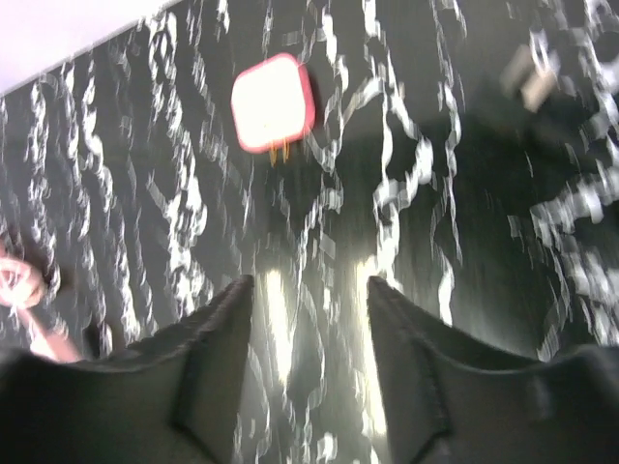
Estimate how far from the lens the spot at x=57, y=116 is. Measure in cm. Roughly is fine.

46 centimeters.

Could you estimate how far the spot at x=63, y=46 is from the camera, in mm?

411 millimeters.

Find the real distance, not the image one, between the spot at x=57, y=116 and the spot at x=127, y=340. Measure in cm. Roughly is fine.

29 centimeters.

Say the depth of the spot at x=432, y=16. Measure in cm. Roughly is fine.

24 centimeters.

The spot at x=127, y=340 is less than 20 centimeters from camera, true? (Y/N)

N.

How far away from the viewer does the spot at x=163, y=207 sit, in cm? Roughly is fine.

39 centimeters.

